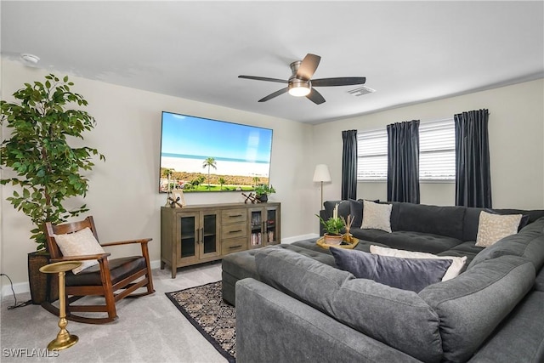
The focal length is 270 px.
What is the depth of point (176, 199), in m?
3.783
